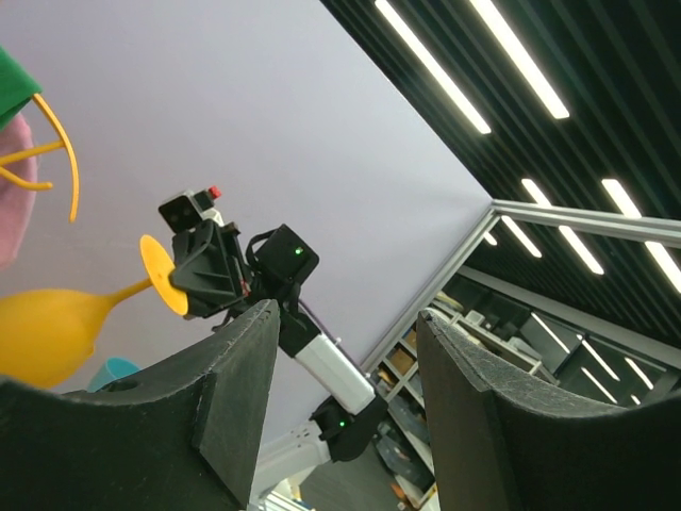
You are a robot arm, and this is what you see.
Q1. Estimate the left/right move needed to align the gripper with the pink garment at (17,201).
1) right 307 mm
2) left 307 mm
A1. 2) left 307 mm

Q2. How much more forward travel do the fingers need to be level with the pink garment?
1) 31 mm
2) 58 mm
3) 106 mm
4) 195 mm
A2. 4) 195 mm

